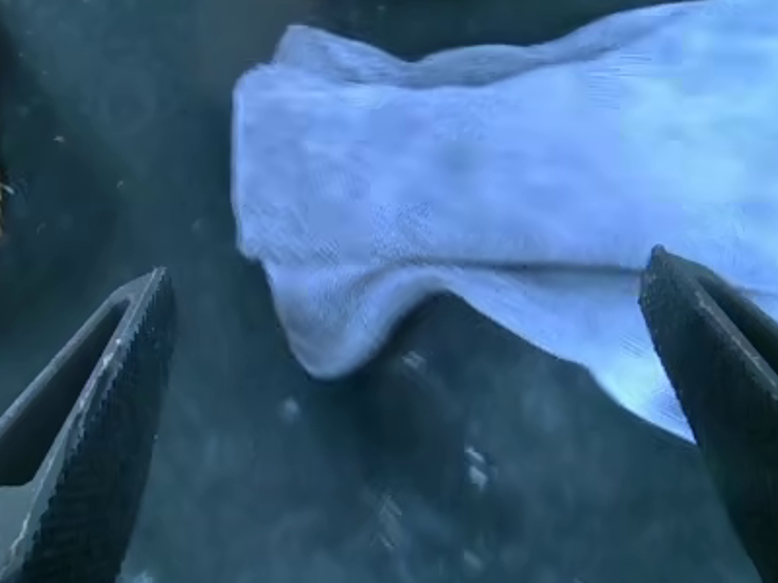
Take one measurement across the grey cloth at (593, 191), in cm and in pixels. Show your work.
Physical size: about 10.1 cm
Opposite edges: (581, 30), (610, 395)
Apparent size = sqrt((610 - 581)^2 + (395 - 30)^2) = 366 px
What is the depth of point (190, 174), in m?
0.184
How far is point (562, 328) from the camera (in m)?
0.158
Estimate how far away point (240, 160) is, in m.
0.157
